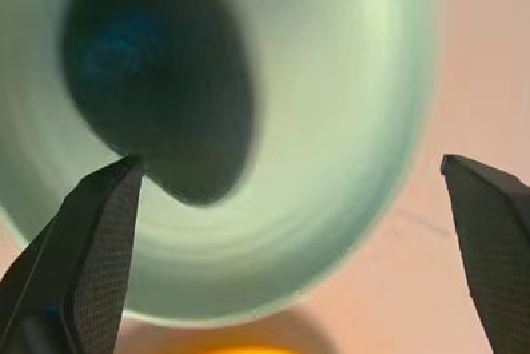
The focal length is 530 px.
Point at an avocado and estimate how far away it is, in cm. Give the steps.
Location: (158, 68)
Opposite edges: (93, 130), (233, 17)
Span in the image = √((233 − 93)² + (130 − 17)²) = 180 px
Physical span ≈ 6.7 cm
Distance from the camera = focal length × physical span ÷ span in the image = 530 × 6.7 ÷ 180 = 19.7 cm
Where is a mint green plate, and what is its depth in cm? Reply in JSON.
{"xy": [362, 76], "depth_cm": 23.0}
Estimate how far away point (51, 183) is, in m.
0.175
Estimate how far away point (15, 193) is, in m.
0.169
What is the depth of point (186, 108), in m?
0.194
